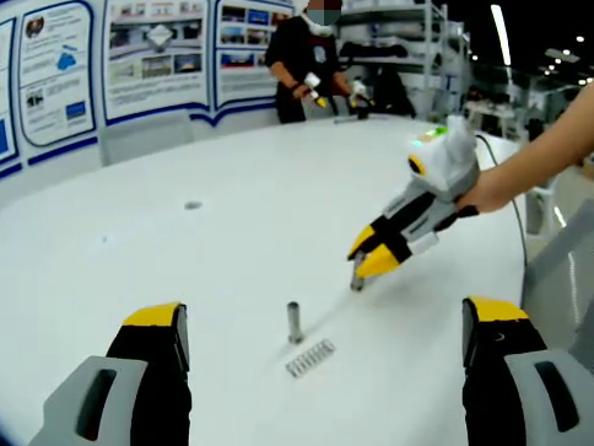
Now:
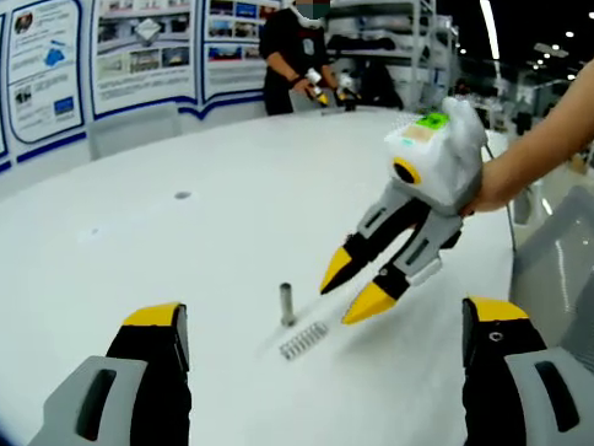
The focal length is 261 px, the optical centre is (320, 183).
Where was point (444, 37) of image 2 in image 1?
[456, 43]
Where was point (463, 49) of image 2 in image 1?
[475, 56]
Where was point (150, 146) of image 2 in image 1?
[161, 153]
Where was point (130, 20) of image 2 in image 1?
[142, 26]
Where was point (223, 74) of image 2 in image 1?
[236, 81]
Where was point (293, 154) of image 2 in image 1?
[305, 163]
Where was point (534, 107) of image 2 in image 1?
[546, 113]
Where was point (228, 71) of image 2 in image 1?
[241, 78]
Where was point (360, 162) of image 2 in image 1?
[372, 172]
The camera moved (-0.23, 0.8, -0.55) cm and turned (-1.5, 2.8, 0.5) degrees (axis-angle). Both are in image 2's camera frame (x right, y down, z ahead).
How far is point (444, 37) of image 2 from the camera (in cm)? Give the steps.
In image 1: (456, 43)
Lens distortion: too large to triangulate
Depth ≈ 285.4 cm
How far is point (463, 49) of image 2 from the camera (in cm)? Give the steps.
In image 1: (475, 56)
Lens distortion: too large to triangulate
Depth ≈ 418.4 cm
